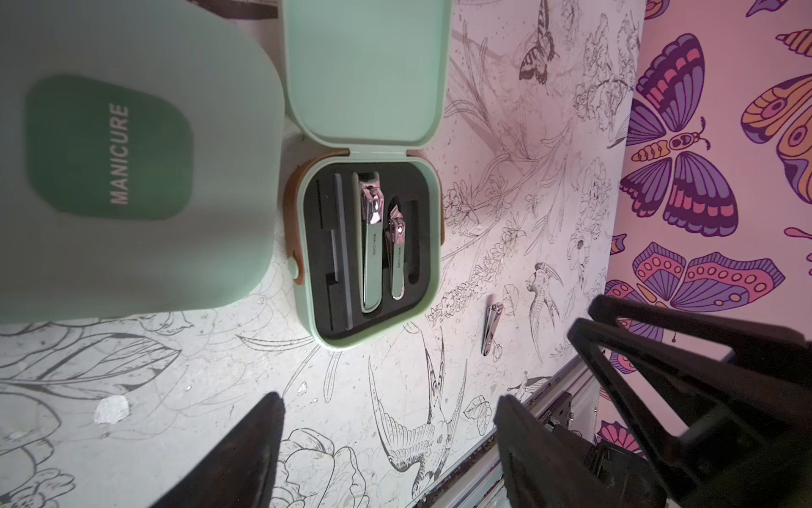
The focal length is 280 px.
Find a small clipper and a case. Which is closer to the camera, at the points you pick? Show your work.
Small clipper: pixel (396, 235), depth ≈ 19.1 cm
Case: pixel (365, 50), depth ≈ 16.0 cm
Depths: 16.0 < 19.1
Closer: case
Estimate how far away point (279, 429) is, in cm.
9.4
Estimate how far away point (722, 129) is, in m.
0.459
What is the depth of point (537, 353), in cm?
40.3
